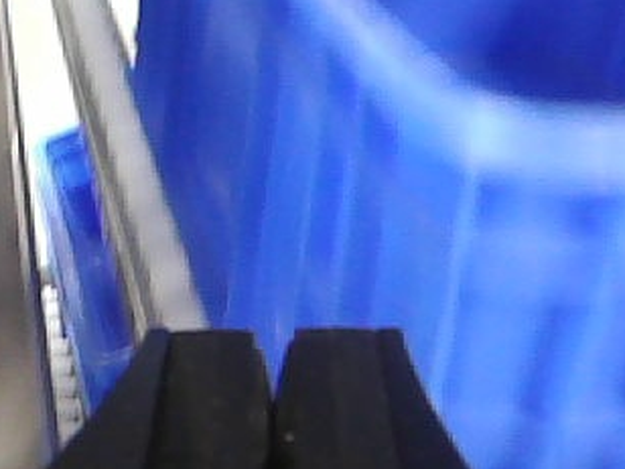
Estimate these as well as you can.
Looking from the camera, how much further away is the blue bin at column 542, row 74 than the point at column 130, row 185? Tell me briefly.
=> Approximately 17.4 cm.
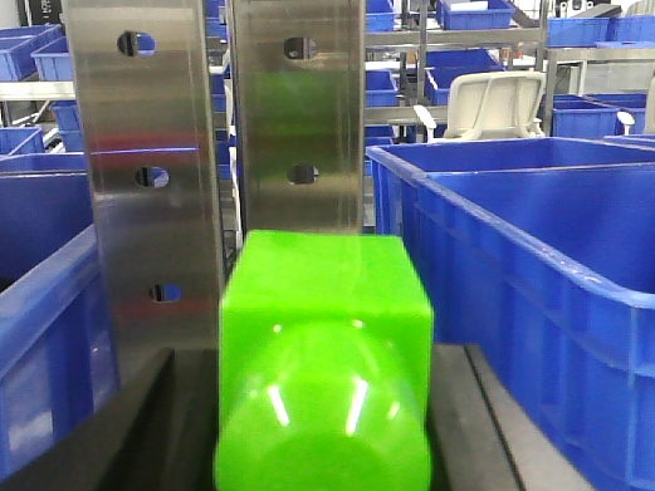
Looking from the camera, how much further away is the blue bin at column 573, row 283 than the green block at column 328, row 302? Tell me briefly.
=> Approximately 18.9 cm.
